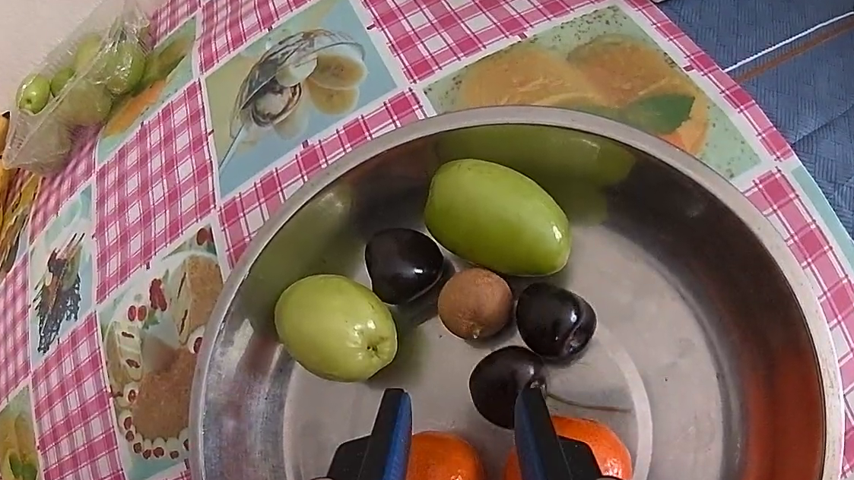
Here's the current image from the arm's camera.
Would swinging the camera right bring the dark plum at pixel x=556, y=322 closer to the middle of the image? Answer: yes
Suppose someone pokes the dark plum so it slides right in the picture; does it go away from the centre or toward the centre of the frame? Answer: away from the centre
